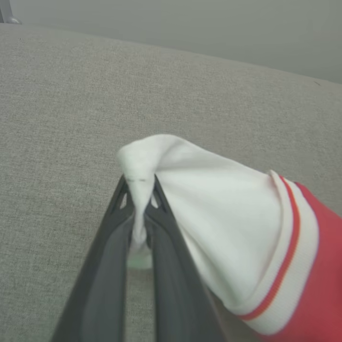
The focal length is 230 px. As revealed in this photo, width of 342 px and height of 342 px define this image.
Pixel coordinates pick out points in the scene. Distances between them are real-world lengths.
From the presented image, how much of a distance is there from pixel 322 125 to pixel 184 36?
39.6 centimetres

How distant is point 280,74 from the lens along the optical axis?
0.39 m

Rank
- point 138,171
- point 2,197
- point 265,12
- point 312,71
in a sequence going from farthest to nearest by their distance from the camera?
point 312,71, point 265,12, point 2,197, point 138,171

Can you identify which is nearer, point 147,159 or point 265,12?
point 147,159

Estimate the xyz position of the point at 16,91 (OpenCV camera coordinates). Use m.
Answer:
(-0.159, -0.083, 0.212)

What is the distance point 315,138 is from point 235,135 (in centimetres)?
10.1

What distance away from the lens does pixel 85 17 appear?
1.694ft

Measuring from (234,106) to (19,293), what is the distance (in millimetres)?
272

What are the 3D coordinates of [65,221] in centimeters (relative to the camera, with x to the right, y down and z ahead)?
(-7.6, 3.6, 15.7)

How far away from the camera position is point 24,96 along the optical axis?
0.21m

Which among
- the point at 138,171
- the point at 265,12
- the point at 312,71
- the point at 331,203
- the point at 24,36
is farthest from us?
the point at 312,71

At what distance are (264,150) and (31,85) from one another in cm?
25.2

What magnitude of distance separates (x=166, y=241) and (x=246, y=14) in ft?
1.97

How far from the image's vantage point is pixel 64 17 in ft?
1.70

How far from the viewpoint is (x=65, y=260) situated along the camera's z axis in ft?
0.47

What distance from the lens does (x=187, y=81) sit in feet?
0.96

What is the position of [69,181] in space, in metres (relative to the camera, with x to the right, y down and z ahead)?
(-0.080, 0.008, 0.173)

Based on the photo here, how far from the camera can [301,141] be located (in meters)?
0.27

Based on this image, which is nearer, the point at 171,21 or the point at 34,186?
the point at 34,186

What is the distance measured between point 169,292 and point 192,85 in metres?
0.27

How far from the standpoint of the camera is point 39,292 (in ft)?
0.43

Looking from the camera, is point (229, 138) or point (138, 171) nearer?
point (138, 171)

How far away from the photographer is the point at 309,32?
21.53 inches
